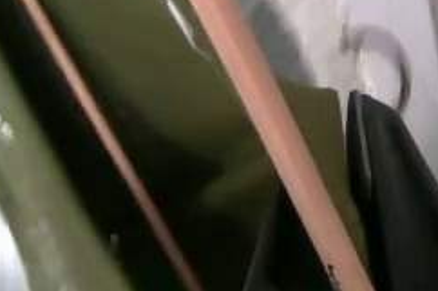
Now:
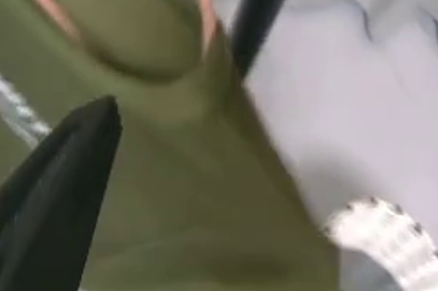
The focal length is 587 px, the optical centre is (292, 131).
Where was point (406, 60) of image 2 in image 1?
out of view
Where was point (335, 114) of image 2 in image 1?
out of view
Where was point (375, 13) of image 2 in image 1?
out of view
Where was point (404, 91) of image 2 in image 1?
out of view
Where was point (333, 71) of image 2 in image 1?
out of view
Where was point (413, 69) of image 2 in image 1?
out of view
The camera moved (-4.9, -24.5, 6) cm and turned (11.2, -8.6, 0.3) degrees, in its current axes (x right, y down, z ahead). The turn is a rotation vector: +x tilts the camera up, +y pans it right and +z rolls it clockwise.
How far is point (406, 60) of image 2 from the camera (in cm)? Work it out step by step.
In image 1: out of view, so can't triangulate
Depth ≈ 144.9 cm
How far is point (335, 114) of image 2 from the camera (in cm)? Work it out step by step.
In image 1: out of view, so can't triangulate
Depth ≈ 132.6 cm
